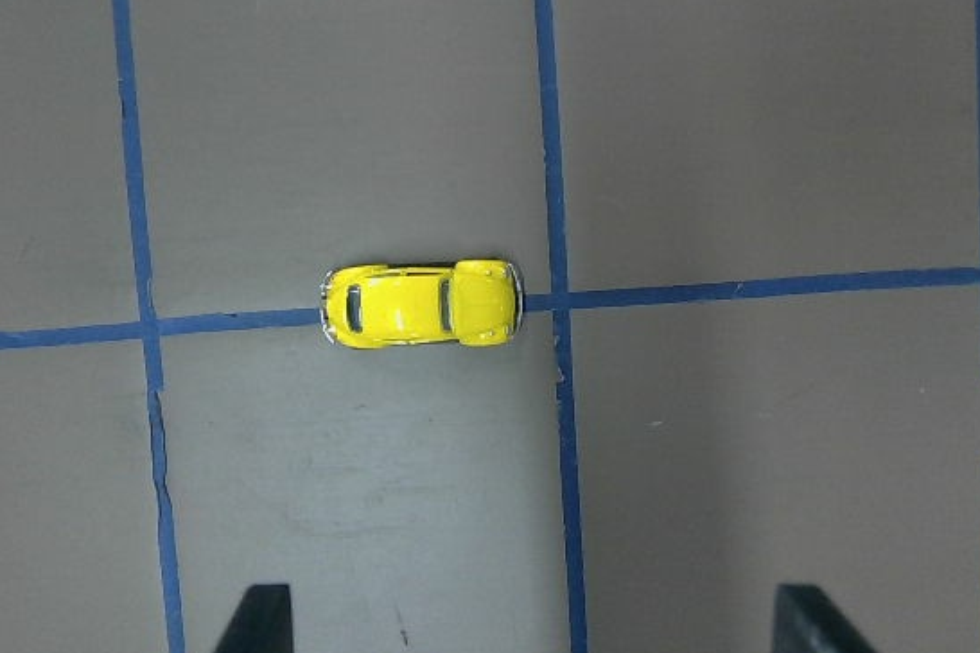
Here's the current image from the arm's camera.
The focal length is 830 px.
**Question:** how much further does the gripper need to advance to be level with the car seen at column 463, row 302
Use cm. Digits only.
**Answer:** 29.3

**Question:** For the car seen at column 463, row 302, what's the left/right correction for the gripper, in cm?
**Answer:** 1.4 left

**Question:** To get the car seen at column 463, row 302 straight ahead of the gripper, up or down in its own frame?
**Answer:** up

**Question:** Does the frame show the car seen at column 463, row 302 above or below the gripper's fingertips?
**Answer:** above

